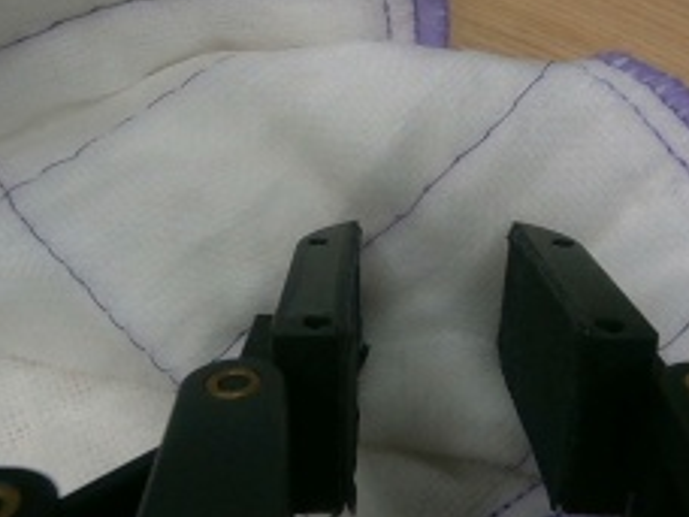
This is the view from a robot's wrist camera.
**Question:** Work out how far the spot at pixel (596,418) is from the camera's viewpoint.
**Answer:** 7.0 centimeters

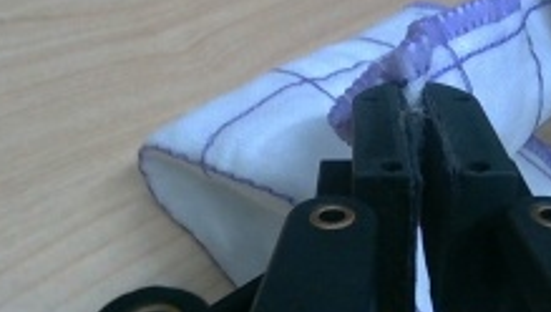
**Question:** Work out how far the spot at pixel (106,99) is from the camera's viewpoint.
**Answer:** 20.0 centimeters

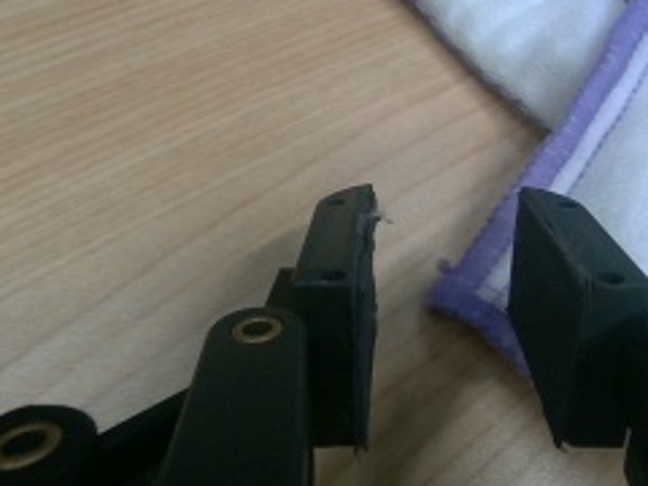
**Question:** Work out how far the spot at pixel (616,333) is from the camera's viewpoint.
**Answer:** 7.0 centimeters

